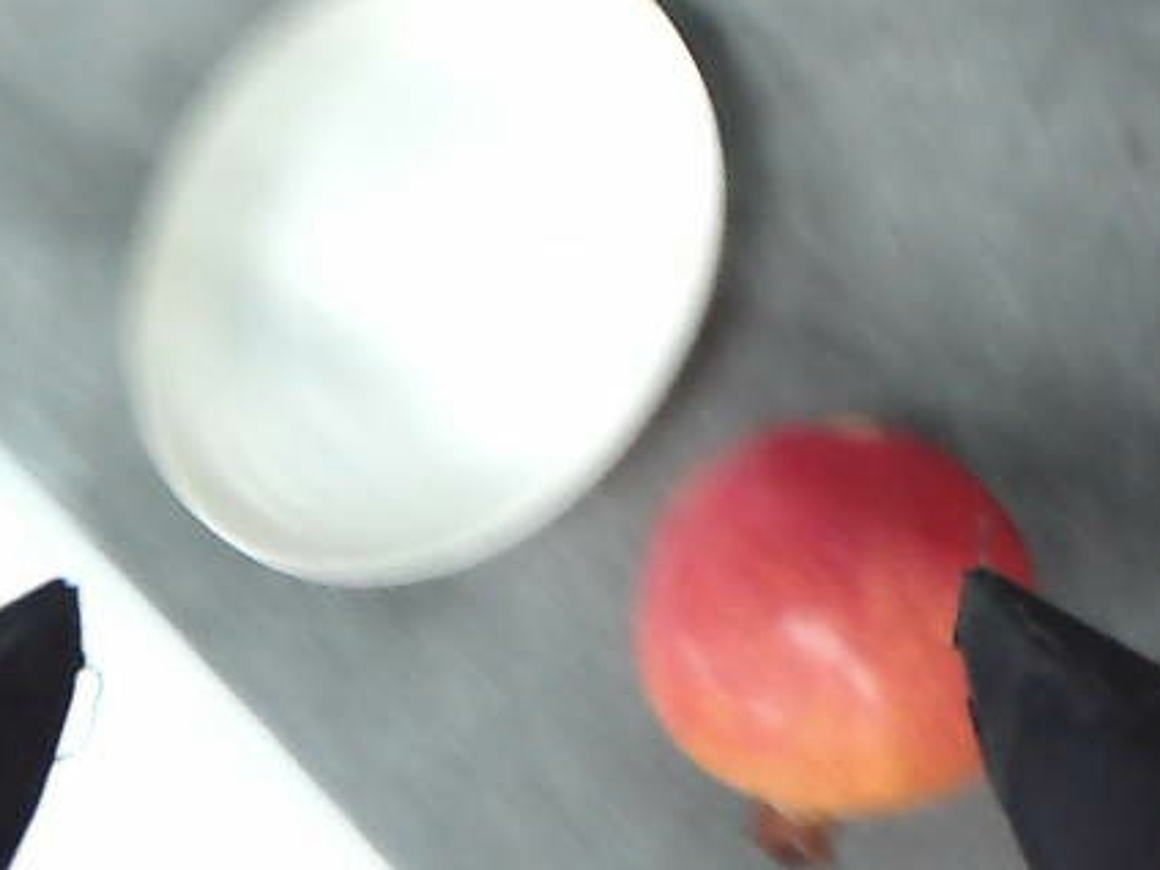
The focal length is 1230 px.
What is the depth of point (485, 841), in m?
0.320
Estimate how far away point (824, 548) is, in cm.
23.2
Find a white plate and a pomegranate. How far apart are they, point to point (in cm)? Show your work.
White plate: pixel (433, 228), depth ≈ 38.5 cm
Pomegranate: pixel (800, 603), depth ≈ 23.0 cm
Difference in the image plane ≈ 11.3 cm
Depth difference = 38.5 - 23.0 = 15.5 cm
Distance = sqrt(difference in the image plane^2 + depth difference^2) = sqrt(11.3^2 + 15.5^2) = 19.2 cm
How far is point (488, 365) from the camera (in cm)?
35.8
